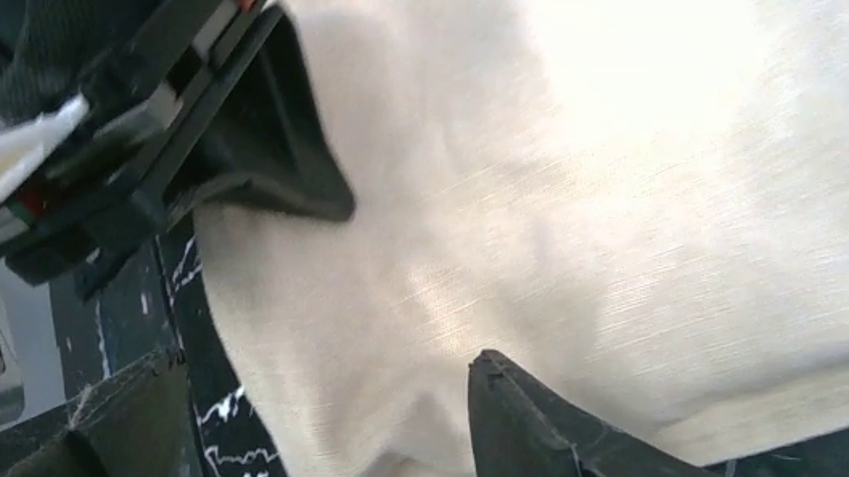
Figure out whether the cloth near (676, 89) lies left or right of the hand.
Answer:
right
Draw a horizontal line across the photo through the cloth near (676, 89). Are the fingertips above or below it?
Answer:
below
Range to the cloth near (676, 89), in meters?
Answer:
0.215 m
